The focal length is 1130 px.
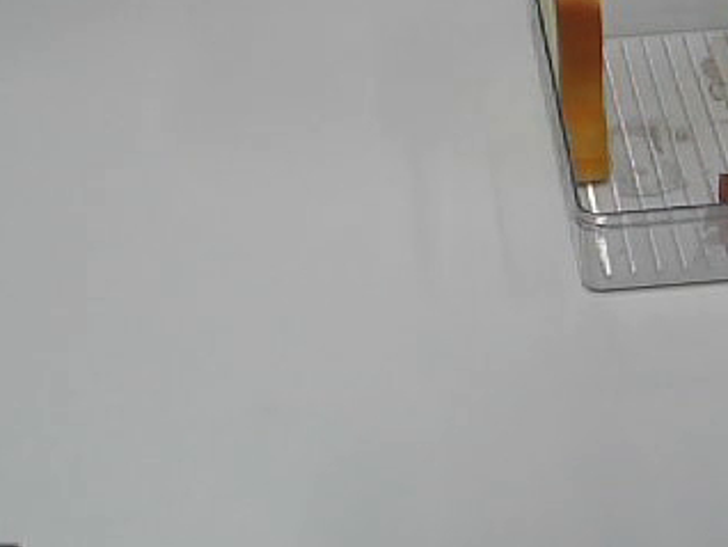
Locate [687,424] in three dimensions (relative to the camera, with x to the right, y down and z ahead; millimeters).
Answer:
(123, 58, 419)

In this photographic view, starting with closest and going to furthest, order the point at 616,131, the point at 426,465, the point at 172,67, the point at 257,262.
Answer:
the point at 426,465 → the point at 257,262 → the point at 616,131 → the point at 172,67

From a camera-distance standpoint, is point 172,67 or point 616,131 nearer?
point 616,131

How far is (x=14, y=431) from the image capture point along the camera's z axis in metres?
0.449

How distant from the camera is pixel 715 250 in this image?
17.91 inches

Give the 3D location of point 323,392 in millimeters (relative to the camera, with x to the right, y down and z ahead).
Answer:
(-16, 47, 448)

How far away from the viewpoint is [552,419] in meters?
0.427

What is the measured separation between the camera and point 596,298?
1.532 feet

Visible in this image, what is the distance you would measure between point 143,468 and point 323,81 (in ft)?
0.768

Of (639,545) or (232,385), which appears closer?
(639,545)

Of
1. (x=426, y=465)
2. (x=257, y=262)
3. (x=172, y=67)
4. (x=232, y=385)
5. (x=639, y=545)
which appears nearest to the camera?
(x=639, y=545)

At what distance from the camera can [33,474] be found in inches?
17.10

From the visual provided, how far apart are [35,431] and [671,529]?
24.3 centimetres

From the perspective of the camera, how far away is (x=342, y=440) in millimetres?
431

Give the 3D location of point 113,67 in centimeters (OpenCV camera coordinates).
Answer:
(-12.6, -10.5, 60.2)

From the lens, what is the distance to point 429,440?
0.427 m

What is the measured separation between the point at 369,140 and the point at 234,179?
0.218 ft

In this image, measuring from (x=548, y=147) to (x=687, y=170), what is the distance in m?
0.066

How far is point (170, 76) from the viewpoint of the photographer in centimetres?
59.3

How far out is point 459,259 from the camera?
0.490 meters

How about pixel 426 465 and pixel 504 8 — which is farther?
pixel 504 8

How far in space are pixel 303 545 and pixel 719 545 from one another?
147 mm

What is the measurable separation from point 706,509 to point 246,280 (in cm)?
21.5
